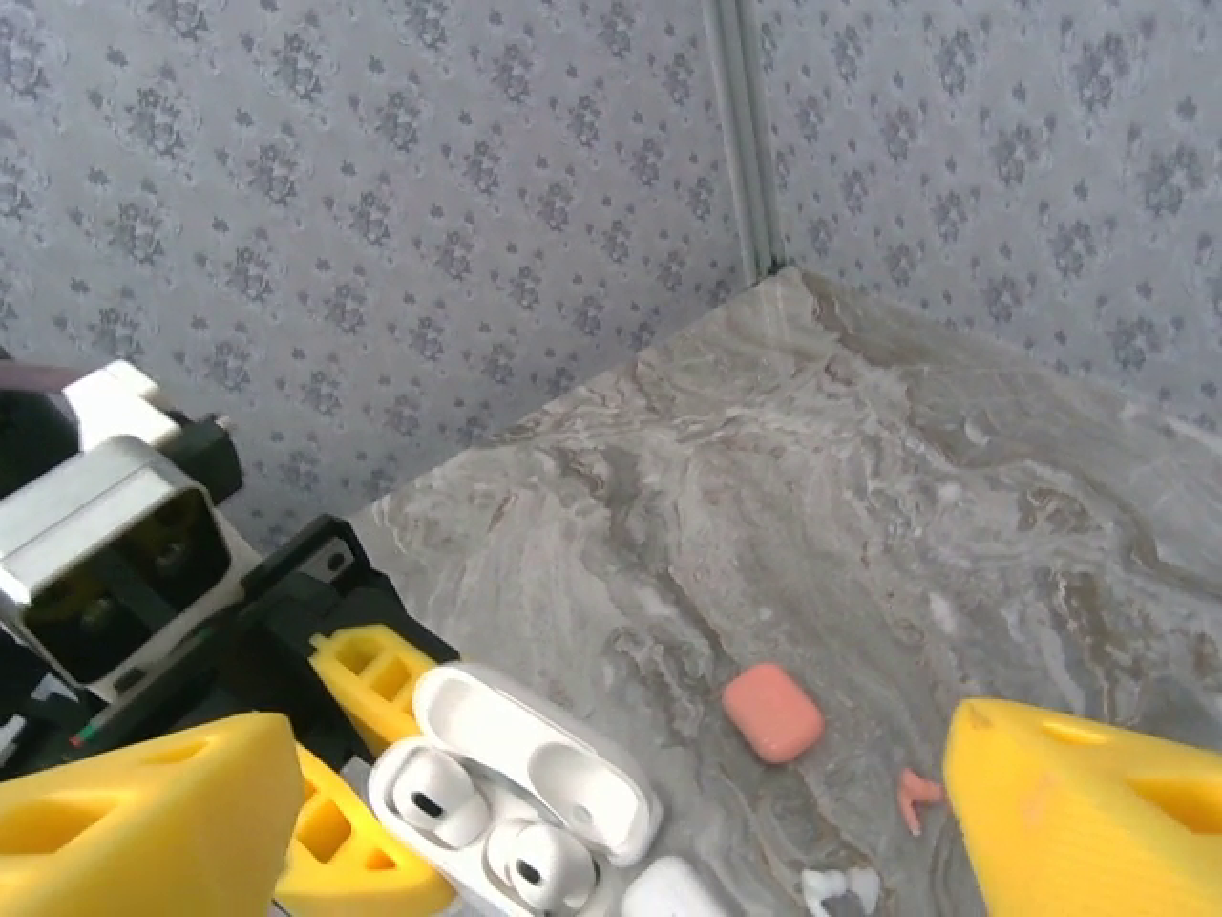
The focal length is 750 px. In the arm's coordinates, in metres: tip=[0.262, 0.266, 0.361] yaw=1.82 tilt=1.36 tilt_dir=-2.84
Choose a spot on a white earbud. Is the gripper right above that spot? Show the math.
White earbud: pixel (831, 889)
Where the gripper would land: below the image
Error right in the image ≈ 0.029 m
Error up in the image ≈ 0.110 m
Image right, in the arm's axes = (cos(yaw), sin(yaw)) = (cos(1.82), sin(1.82)) = (-0.247, 0.969)
Image up, in the arm's axes = (-sin(yaw), cos(yaw)) = (-0.969, -0.247)
Move = error right · image right + error up · image up = 0.029 · (-0.247, 0.969) + 0.110 · (-0.969, -0.247) = (-0.114, 0.001) m
New position = tip + move = (0.262, 0.266) + (-0.114, 0.001) = (0.148, 0.267) m
Distance to move = √((-0.114)² + 0.001²) = 0.114 m
Lined up (within 0.02 m)? 0.114 ≥ 0.02, so no
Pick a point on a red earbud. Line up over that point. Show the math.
Red earbud: pixel (917, 799)
Where the gripper would land: below the image
Error right in the image ≈ 0.084 m
Error up in the image ≈ 0.149 m
Image right, in the arm's axes = (cos(yaw), sin(yaw)) = (cos(1.82), sin(1.82)) = (-0.247, 0.969)
Image up, in the arm's axes = (-sin(yaw), cos(yaw)) = (-0.969, -0.247)
Move = error right · image right + error up · image up = 0.084 · (-0.247, 0.969) + 0.149 · (-0.969, -0.247) = (-0.165, 0.045) m
New position = tip + move = (0.262, 0.266) + (-0.165, 0.045) = (0.097, 0.311) m
Distance to move = √((-0.165)² + 0.045²) = 0.171 m
Lined up before the move (within 0.02 m)? 0.171 ≥ 0.02, so no
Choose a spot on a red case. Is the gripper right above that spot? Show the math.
Red case: pixel (772, 711)
Where the gripper would land: below the image
Error right in the image ≈ 0.017 m
Error up in the image ≈ 0.205 m
Image right, in the arm's axes = (cos(yaw), sin(yaw)) = (cos(1.82), sin(1.82)) = (-0.247, 0.969)
Image up, in the arm's axes = (-sin(yaw), cos(yaw)) = (-0.969, -0.247)
Move = error right · image right + error up · image up = 0.017 · (-0.247, 0.969) + 0.205 · (-0.969, -0.247) = (-0.203, -0.034) m
New position = tip + move = (0.262, 0.266) + (-0.203, -0.034) = (0.059, 0.232) m
Distance to move = √((-0.203)² + (-0.034)²) = 0.206 m
Lined up (within 0.02 m)? 0.206 ≥ 0.02, so no
